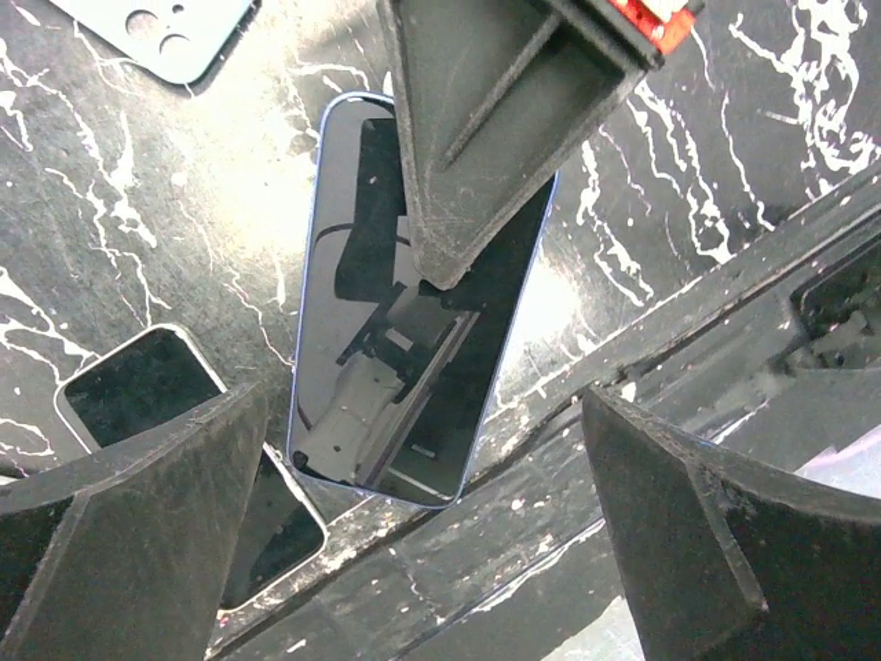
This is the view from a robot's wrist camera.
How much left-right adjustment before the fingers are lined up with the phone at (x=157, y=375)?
13.5 cm to the left

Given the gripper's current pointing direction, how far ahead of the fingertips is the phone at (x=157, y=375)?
7.4 cm

